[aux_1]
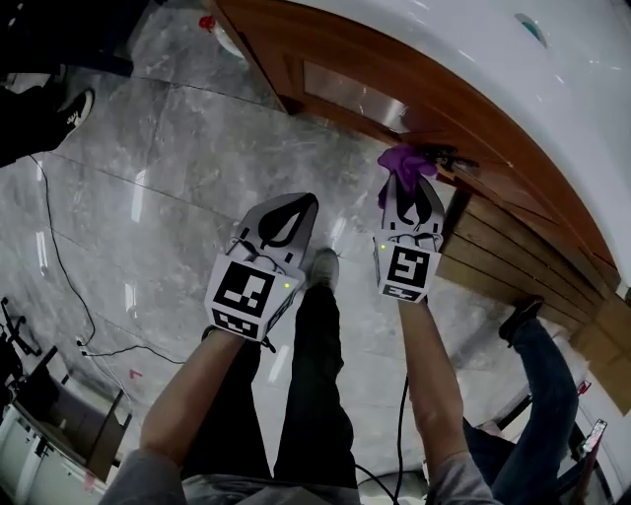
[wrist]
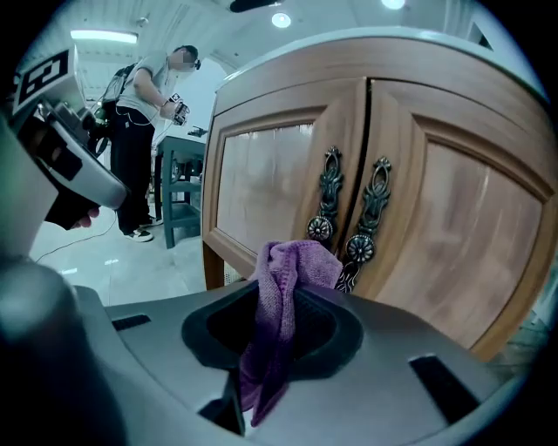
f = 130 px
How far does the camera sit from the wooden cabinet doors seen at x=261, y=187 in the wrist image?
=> 174 millimetres
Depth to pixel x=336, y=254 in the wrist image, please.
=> 115 millimetres
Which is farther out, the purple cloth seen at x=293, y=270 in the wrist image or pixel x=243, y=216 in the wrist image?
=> pixel x=243, y=216 in the wrist image
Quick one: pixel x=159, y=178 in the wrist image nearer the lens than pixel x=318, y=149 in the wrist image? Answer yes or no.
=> no
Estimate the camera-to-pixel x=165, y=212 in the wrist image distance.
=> 712 millimetres
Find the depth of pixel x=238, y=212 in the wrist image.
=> 209 millimetres
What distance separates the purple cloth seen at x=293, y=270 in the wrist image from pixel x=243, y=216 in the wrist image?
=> 132 millimetres
